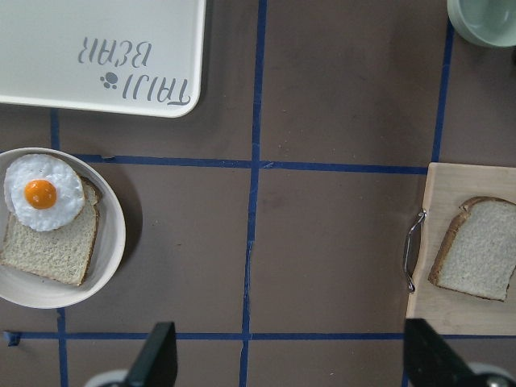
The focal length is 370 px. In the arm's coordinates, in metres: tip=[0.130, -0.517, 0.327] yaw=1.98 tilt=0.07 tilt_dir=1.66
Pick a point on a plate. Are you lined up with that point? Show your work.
Plate: at (22, 288)
Where the gripper would land: (253, 210)
Error right in the picture ≈ -0.292 m
Error up in the picture ≈ -0.090 m
Picture right, in the arm's axes = (cos(yaw), sin(yaw)) = (cos(1.98), sin(1.98)) = (-0.398, 0.917)
Picture up, in the arm's axes = (-sin(yaw), cos(yaw)) = (-0.917, -0.398)
Move = error right × picture right + error up × picture up = -0.292 × (-0.398, 0.917) + (-0.090) × (-0.917, -0.398) = (0.199, -0.232) m
Target = tip + move = (0.130, -0.517) + (0.199, -0.232) = (0.329, -0.749) m
Length of the move = √(0.199² + (-0.232)²) = 0.306 m
Lined up (within 0.02 m)? 0.306 ≥ 0.02, so no
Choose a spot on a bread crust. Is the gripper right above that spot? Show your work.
Bread crust: at (468, 205)
Where the gripper would land: (253, 210)
Error right in the picture ≈ 0.278 m
Error up in the picture ≈ 0.002 m
Picture right, in the arm's axes = (cos(yaw), sin(yaw)) = (cos(1.98), sin(1.98)) = (-0.398, 0.917)
Picture up, in the arm's axes = (-sin(yaw), cos(yaw)) = (-0.917, -0.398)
Move = error right × picture right + error up × picture up = 0.278 × (-0.398, 0.917) + 0.002 × (-0.917, -0.398) = (-0.112, 0.254) m
Target = tip + move = (0.130, -0.517) + (-0.112, 0.254) = (0.018, -0.263) m
Length of the move = √((-0.112)² + 0.254²) = 0.278 m
Lined up (within 0.02 m)? 0.278 ≥ 0.02, so no
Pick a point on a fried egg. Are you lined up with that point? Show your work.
Fried egg: at (43, 193)
Where the gripper would land: (253, 210)
Error right in the picture ≈ -0.241 m
Error up in the picture ≈ 0.032 m
Picture right, in the arm's axes = (cos(yaw), sin(yaw)) = (cos(1.98), sin(1.98)) = (-0.398, 0.917)
Picture up, in the arm's axes = (-sin(yaw), cos(yaw)) = (-0.917, -0.398)
Move = error right × picture right + error up × picture up = -0.241 × (-0.398, 0.917) + 0.032 × (-0.917, -0.398) = (0.067, -0.234) m
Target = tip + move = (0.130, -0.517) + (0.067, -0.234) = (0.197, -0.751) m
Length of the move = √(0.067² + (-0.234)²) = 0.243 m
Lined up (within 0.02 m)? 0.243 ≥ 0.02, so no
